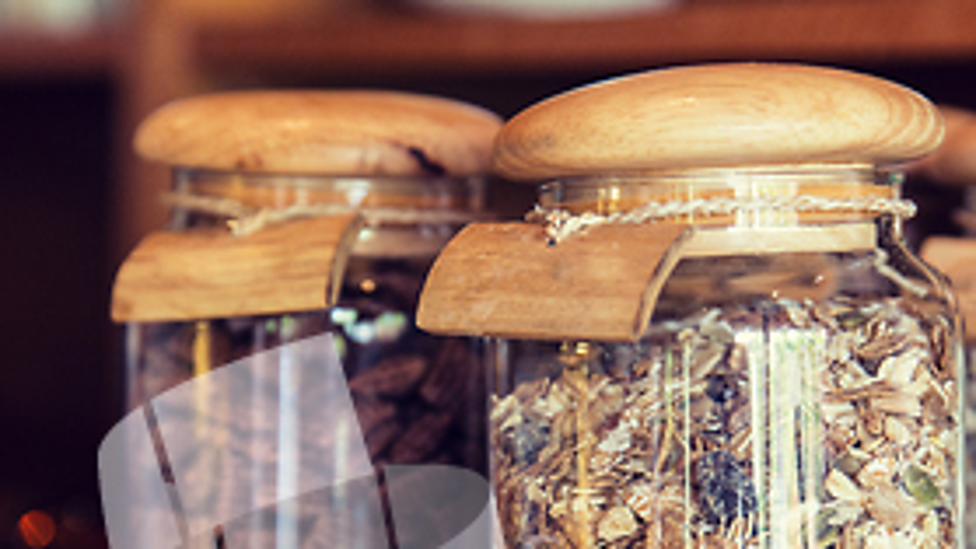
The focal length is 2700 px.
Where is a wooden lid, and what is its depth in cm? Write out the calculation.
Position in the image: (718, 124)
Edges: (501, 134), (935, 113)
Size in the image = √((935 − 501)² + (134 − 113)²) = 435 px
Physical size ≈ 10.1 cm
Depth = focal length × physical size ÷ size in the image = 2700 × 10.1 ÷ 435 = 62.7 cm
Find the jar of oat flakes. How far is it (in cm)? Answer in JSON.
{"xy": [725, 536], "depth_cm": 63.2}
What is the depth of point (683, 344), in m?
0.634
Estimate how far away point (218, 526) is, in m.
0.738
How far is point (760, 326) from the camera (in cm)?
63.2
